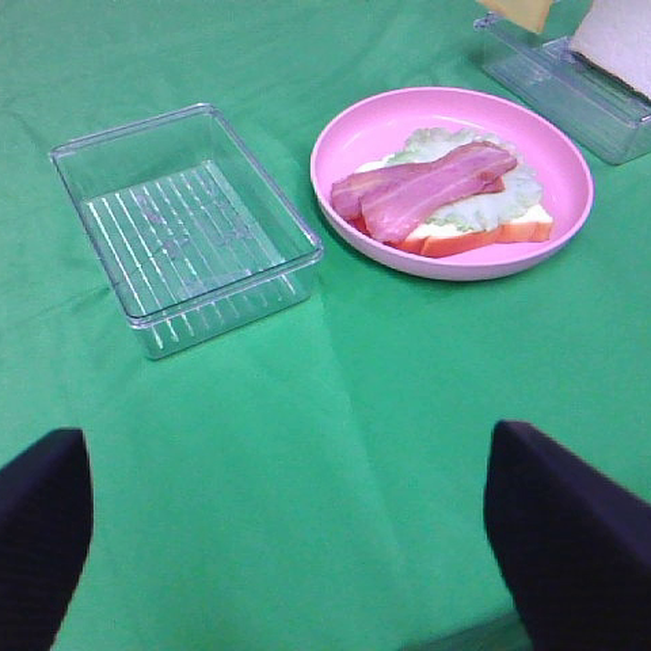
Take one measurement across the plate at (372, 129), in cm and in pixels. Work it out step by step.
Actual size: about 20.9 cm
Edges: (312, 183), (593, 183)
Size in pixels = 593 - 312 = 281 px
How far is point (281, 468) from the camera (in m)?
0.385
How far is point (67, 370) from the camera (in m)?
0.430
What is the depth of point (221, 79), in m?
0.653
